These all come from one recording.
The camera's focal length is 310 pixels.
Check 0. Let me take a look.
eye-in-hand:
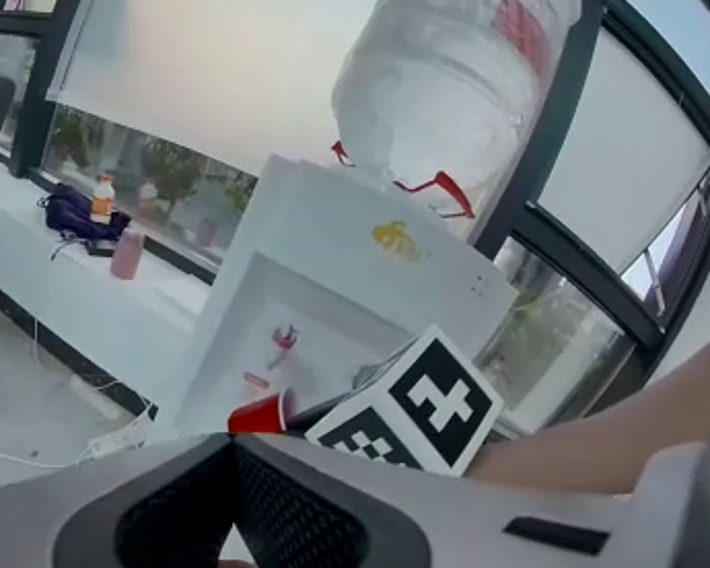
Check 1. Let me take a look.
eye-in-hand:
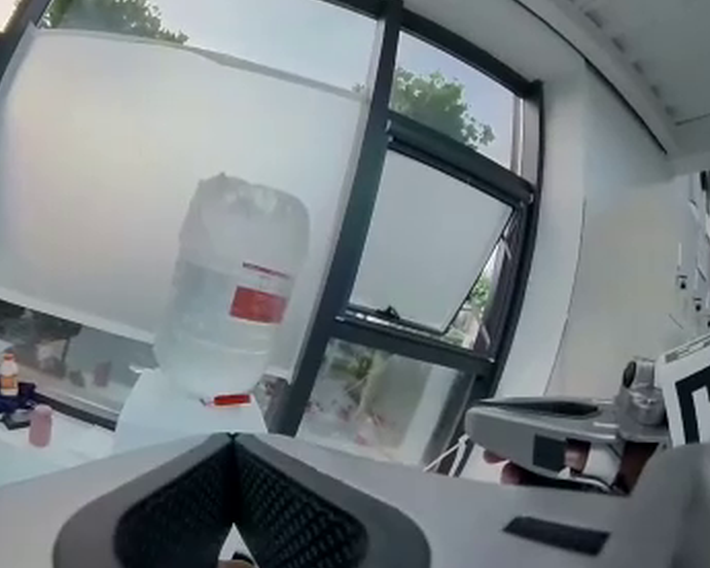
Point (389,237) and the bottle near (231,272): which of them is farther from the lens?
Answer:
point (389,237)
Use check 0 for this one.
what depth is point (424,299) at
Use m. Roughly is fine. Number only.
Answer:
0.32
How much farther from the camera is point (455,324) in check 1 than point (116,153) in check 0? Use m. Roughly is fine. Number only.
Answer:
0.75
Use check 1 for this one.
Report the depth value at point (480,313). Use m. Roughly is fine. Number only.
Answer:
1.66
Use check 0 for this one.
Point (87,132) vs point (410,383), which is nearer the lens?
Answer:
point (410,383)
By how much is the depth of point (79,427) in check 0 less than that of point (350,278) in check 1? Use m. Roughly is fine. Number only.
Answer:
0.61
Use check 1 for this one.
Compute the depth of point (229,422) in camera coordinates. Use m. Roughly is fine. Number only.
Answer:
0.54
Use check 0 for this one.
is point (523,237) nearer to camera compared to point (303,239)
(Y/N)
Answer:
N
